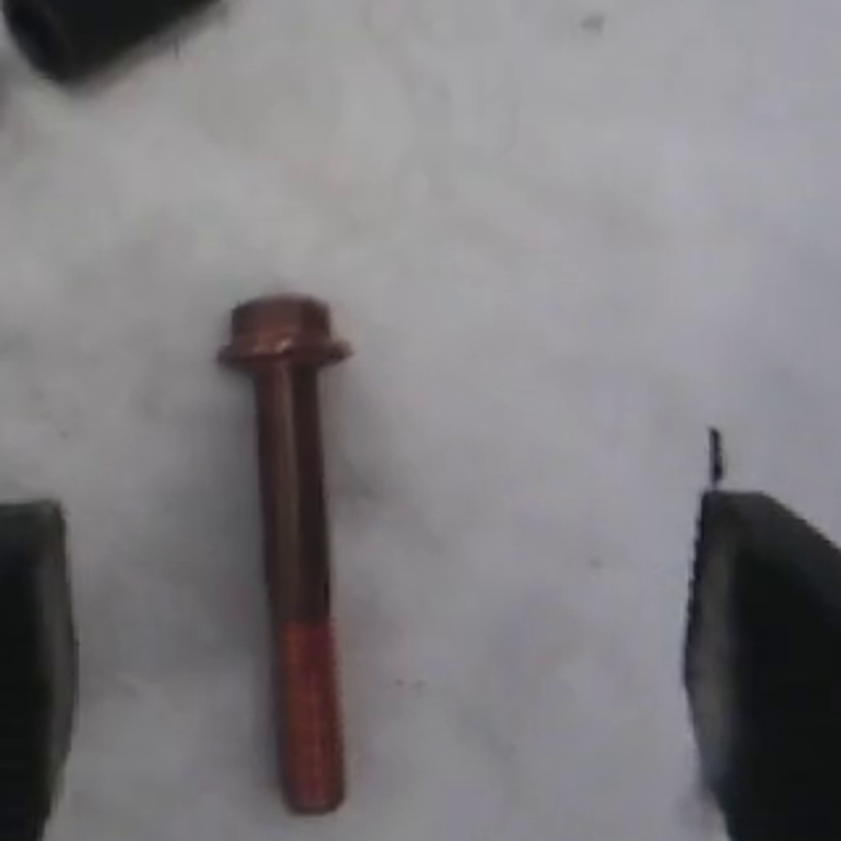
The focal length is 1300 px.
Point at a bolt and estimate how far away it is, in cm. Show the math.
Location: (280, 333)
Opposite edges: (281, 768), (286, 296)
Span in pixels = √((286 - 281)² + (768 - 296)²) = 472 px
Actual span ≈ 6.3 cm
Depth = focal length · actual span / span in pixels = 1300 · 6.3 / 472 = 17.4 cm
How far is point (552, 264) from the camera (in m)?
0.210
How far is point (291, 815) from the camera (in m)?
0.177
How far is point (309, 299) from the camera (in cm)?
19.5
